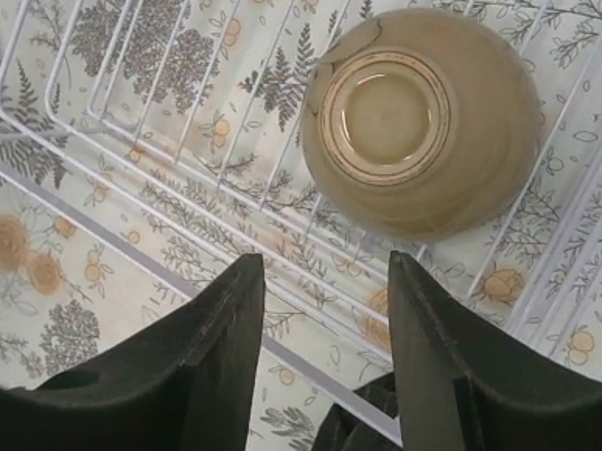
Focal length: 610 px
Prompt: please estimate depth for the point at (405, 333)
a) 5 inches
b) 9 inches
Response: a

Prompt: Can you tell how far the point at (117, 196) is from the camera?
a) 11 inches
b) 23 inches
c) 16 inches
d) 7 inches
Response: c

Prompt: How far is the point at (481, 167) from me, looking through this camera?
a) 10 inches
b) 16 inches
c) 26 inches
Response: a

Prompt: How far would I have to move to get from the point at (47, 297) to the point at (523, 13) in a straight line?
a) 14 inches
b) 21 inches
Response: a

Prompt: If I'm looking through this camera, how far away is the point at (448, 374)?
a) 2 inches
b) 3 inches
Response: b

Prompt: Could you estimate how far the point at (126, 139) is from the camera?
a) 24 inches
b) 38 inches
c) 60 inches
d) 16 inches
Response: d

